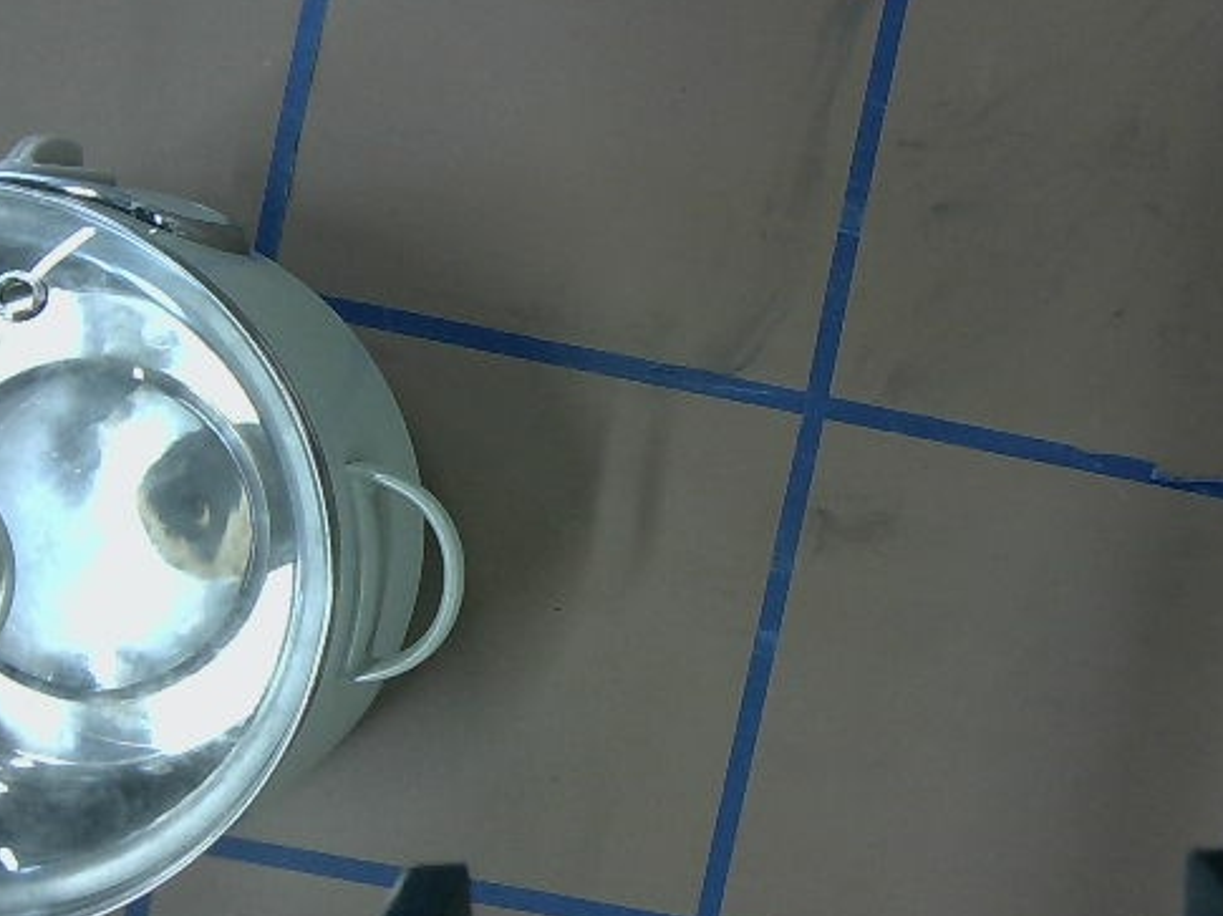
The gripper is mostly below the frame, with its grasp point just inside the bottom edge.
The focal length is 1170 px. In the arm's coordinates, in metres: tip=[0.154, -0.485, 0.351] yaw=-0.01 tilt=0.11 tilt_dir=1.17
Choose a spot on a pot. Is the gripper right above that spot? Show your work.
Pot: at (175, 505)
Where the gripper would land: (729, 591)
Error right in the picture: about -0.214 m
Error up in the picture: about 0.045 m
Picture right, in the arm's axes = (cos(yaw), sin(yaw)) = (cos(-0.01), sin(-0.01)) = (1.000, -0.010)
Picture up, in the arm's axes = (-sin(yaw), cos(yaw)) = (0.010, 1.000)
Move = error right * picture right + error up * picture up = -0.214 * (1.000, -0.010) + 0.045 * (0.010, 1.000) = (-0.214, 0.047) m
Target = tip + move = (0.154, -0.485) + (-0.214, 0.047) = (-0.060, -0.438) m
Length of the move = sqrt((-0.214)^2 + 0.047^2) = 0.219 m
Lined up (within 0.02 m)? 0.219 >= 0.02, so no
